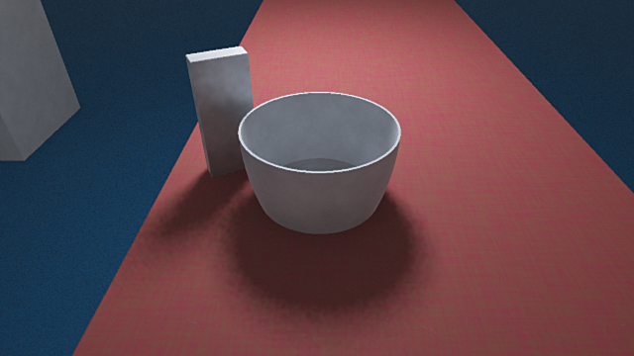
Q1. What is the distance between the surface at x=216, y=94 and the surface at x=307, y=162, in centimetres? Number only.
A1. 16

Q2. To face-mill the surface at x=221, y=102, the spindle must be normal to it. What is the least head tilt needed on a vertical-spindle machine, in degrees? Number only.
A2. 90

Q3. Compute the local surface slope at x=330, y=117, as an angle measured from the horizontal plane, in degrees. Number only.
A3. 84

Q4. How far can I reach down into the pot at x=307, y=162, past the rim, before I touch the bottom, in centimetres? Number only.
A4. 9

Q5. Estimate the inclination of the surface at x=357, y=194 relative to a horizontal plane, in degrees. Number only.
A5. 83

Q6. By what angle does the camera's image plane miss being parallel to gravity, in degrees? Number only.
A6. 36

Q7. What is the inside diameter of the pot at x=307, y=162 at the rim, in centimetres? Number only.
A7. 18

